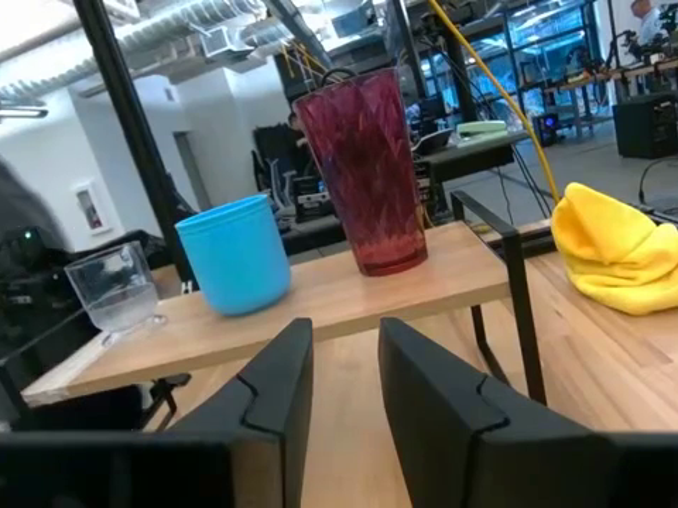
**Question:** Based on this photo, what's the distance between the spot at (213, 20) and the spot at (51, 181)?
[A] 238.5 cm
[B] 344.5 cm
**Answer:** [A]

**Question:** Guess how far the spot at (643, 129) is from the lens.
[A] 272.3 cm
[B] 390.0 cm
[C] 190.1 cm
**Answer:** [B]

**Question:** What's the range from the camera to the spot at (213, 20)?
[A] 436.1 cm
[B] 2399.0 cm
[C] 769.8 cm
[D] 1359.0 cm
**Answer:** [A]

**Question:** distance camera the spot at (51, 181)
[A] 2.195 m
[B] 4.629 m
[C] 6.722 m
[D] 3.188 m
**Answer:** [B]

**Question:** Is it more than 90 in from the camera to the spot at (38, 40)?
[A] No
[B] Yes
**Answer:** [B]

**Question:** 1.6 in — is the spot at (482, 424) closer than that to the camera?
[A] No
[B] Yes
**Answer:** [A]

